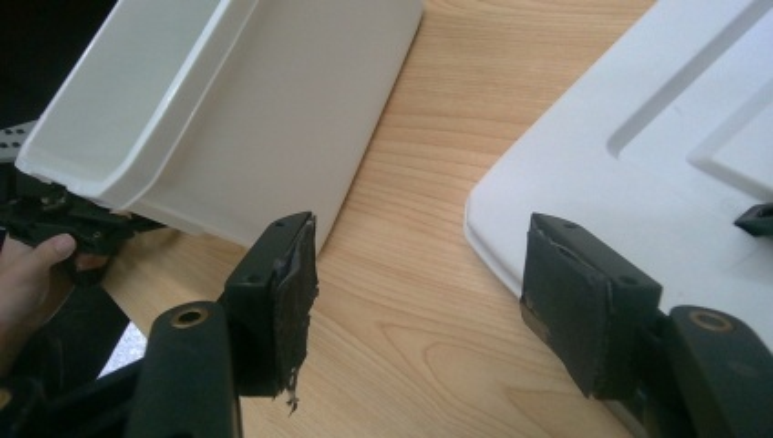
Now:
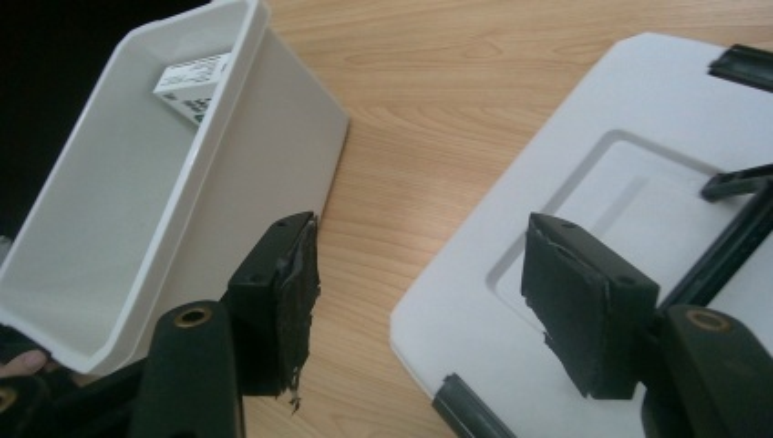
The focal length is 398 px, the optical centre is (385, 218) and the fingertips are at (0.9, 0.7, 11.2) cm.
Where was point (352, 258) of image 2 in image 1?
[418, 152]
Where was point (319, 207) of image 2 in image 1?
[380, 102]
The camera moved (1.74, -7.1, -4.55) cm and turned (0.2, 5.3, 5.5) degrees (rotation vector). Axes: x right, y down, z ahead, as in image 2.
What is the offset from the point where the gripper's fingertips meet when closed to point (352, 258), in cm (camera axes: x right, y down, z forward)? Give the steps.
In image 1: (418, 152)
Lens distortion: small
Without the rotation = (418, 152) rotated by (-0.2, -5.3, -5.5) degrees = (375, 153)
Disparity in y = 153 − 258 = -105 px
Pixels from centre = 153 − 218 = -65 px
Depth = (focal length × move down − pixels from centre × move ahead) / disparity = (398 × (-7.1) − (-65) × (-4.55)) / (-105) = (-2825.8 − 295.75) / (-105) = -3121.55 / (-105) = 29.7 cm
Right of the camera = (x − centre x) × depth / focal length = (352 − 385) × 29.7 / 398 = -2.5 cm
Down from the camera = (y − centre y) × depth / focal length = (258 − 218) × 29.7 / 398 = 3.0 cm
Offset = (right, down, depth) − fingertips = (-2.5, 3.0, 29.7) − (0.9, 0.7, 11.2) = (-3.4, 2.3, 18.5) cm
Would the fingertips close on that exact spot? no
